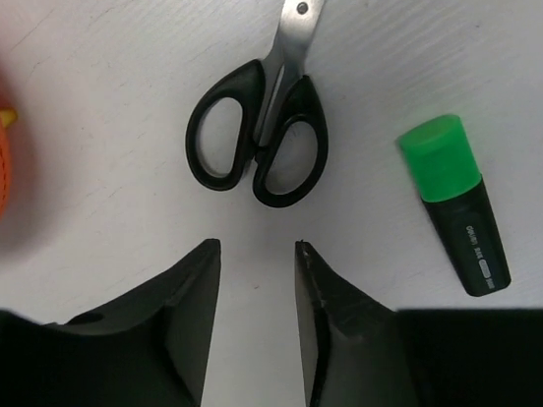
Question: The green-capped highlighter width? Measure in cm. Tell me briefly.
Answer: In reality, the green-capped highlighter is 2.7 cm wide.

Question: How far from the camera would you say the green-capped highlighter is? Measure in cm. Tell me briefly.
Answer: In this image, the depth of the green-capped highlighter is roughly 17.3 cm.

